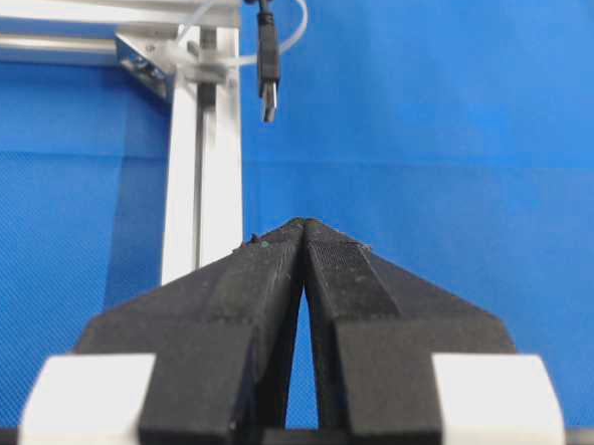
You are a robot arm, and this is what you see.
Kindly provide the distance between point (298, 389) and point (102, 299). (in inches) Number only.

3.2

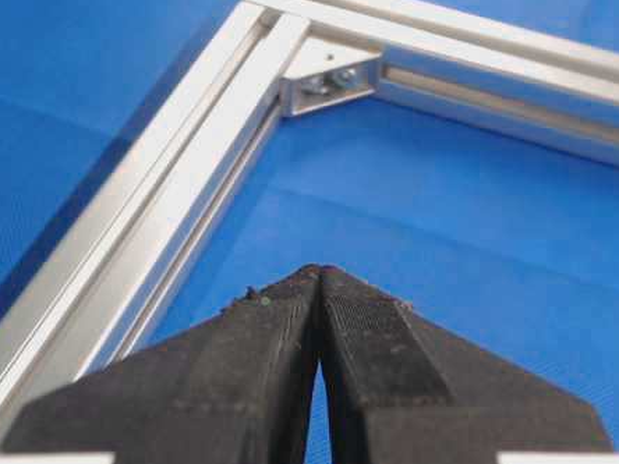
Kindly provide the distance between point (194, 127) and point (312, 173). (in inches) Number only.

1.8

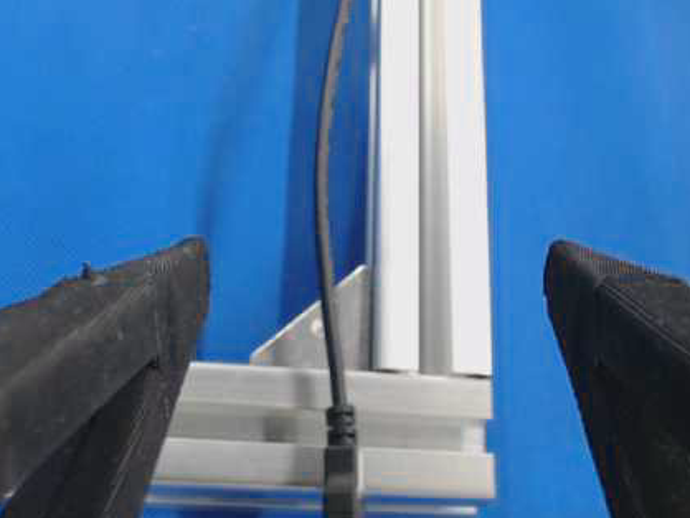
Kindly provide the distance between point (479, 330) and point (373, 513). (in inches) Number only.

2.2

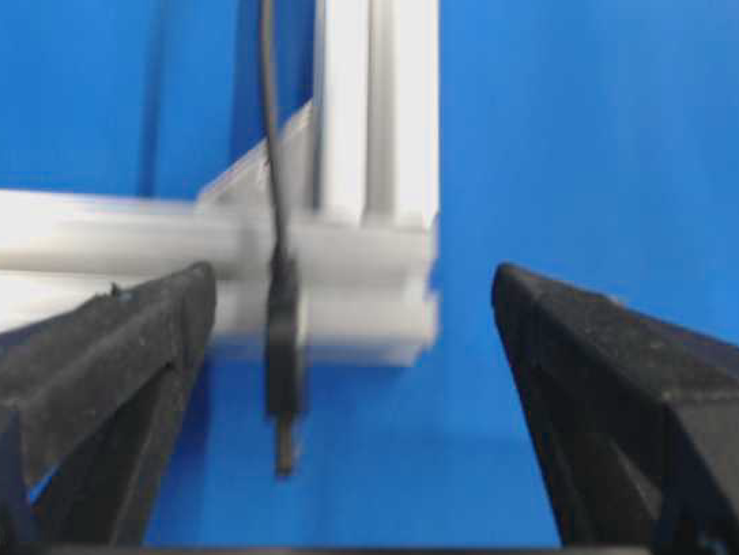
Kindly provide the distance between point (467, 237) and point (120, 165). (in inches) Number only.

3.9

